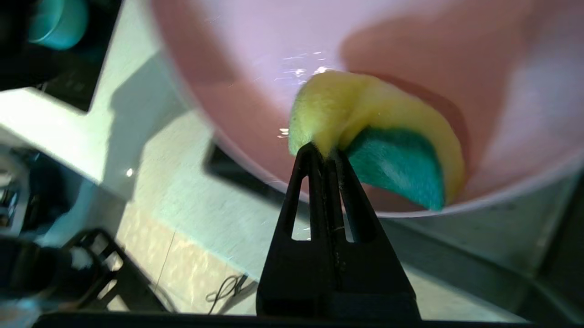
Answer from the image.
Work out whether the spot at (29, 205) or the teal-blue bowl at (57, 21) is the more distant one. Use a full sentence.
Looking at the spot at (29, 205) and the teal-blue bowl at (57, 21), the one further back is the spot at (29, 205).
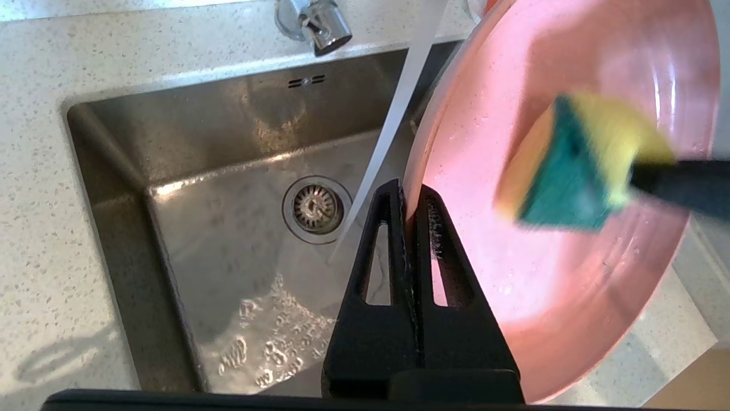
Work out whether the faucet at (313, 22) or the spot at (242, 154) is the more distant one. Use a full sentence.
Looking at the faucet at (313, 22) and the spot at (242, 154), the one further back is the spot at (242, 154).
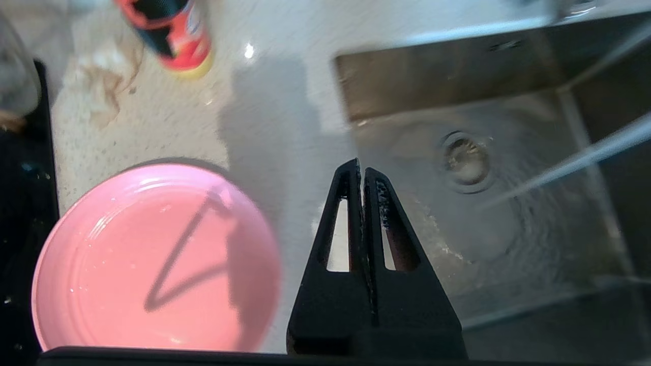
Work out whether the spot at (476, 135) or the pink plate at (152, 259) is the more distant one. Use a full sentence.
Looking at the spot at (476, 135) and the pink plate at (152, 259), the one further back is the spot at (476, 135).
